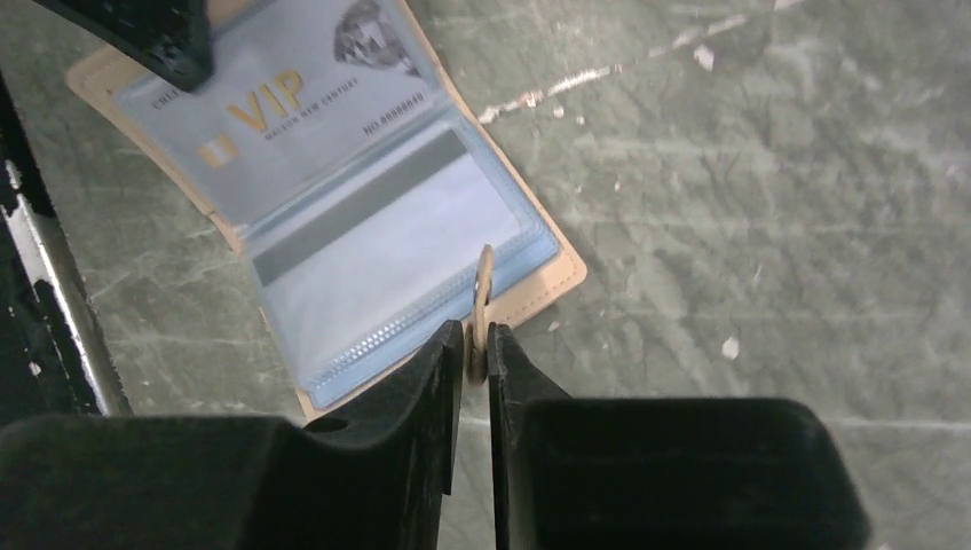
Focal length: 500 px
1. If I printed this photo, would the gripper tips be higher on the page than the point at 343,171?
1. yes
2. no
2
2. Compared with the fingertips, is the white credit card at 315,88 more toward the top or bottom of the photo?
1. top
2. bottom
1
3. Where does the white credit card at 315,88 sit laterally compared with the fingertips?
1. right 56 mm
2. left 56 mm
2
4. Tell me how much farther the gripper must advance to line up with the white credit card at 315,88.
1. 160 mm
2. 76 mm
2
